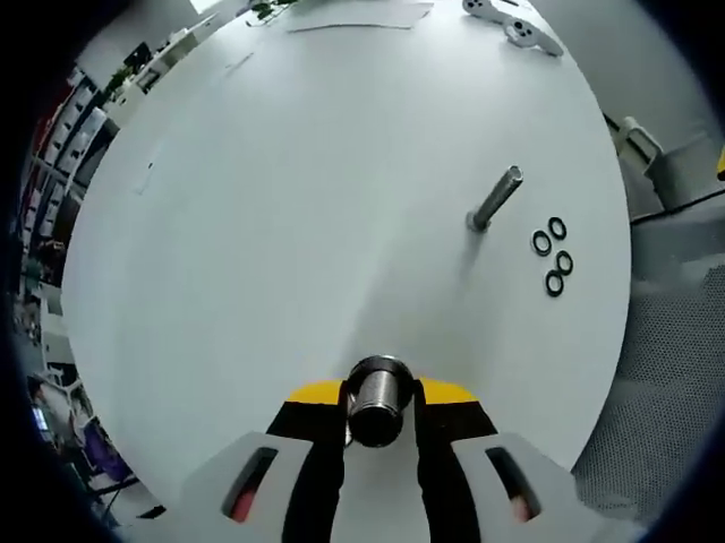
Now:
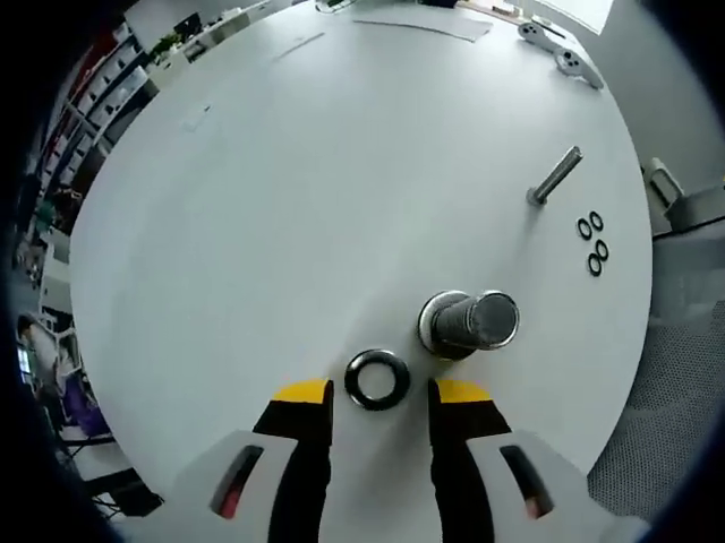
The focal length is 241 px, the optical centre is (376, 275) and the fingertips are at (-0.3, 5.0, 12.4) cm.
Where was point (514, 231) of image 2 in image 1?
[456, 264]
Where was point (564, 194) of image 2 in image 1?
[515, 206]
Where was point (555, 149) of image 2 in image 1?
[511, 142]
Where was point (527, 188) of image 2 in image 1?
[466, 212]
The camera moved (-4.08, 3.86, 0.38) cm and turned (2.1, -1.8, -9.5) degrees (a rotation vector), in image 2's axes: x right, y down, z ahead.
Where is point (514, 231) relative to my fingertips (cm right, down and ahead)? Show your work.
Match in image 1: (456, 264)
Lens distortion: too large to triangulate
Depth ≈ 14.3 cm
Right of the camera ≈ 9.5 cm
Down from the camera ≈ -3.0 cm
Offset = (right, down, depth) - fingertips = (9.5, -3.0, 14.3) - (-0.3, 5.0, 12.4) = (9.8, -8.0, 1.9) cm
If I closed now, would that point be between the fingertips? no
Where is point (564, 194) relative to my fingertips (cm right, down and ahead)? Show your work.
Match in image 1: (515, 206)
Lens distortion: too large to triangulate
Depth ≈ 14.8 cm
Right of the camera ≈ 16.0 cm
Down from the camera ≈ -6.9 cm
Offset = (right, down, depth) - fingertips = (16.0, -6.9, 14.8) - (-0.3, 5.0, 12.4) = (16.3, -11.9, 2.4) cm
If I closed now, would that point be between the fingertips? no
